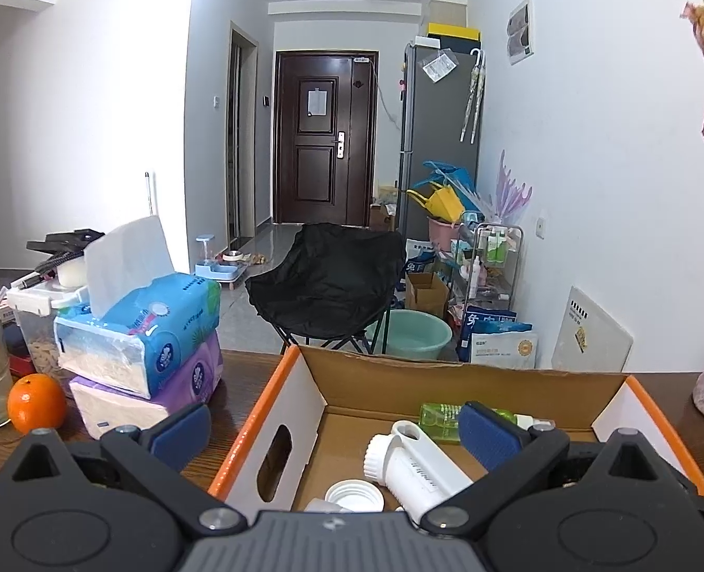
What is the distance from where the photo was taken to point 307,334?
4.399 feet

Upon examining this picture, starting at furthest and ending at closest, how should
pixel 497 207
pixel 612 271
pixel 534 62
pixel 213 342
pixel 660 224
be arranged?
1. pixel 497 207
2. pixel 534 62
3. pixel 612 271
4. pixel 660 224
5. pixel 213 342

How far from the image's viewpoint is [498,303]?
1.868 meters

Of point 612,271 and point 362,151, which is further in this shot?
point 362,151

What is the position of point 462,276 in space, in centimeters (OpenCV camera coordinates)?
(57.7, -5.3, 198.0)

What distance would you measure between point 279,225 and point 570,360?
12.239 ft

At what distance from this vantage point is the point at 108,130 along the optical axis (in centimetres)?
218.7

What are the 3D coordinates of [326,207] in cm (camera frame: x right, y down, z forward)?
(-29.8, -91.8, 451.2)

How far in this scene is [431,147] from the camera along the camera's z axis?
2652 mm

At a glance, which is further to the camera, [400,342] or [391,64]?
[391,64]

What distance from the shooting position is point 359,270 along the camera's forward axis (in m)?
1.556

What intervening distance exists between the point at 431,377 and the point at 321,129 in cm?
431.5

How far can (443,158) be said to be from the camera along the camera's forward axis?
8.752 ft

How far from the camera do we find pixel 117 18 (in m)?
1.894

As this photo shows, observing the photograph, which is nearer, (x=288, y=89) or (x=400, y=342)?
(x=400, y=342)

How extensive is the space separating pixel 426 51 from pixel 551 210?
1639 mm

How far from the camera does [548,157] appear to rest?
4.977ft

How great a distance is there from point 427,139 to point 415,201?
0.468 m

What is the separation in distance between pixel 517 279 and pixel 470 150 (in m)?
1.235

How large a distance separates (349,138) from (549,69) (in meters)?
3.054

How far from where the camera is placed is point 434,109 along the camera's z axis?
2.548m

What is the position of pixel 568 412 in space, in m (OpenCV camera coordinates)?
(0.211, 0.119, 0.322)

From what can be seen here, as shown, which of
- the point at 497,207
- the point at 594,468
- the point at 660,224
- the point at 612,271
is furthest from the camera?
the point at 497,207
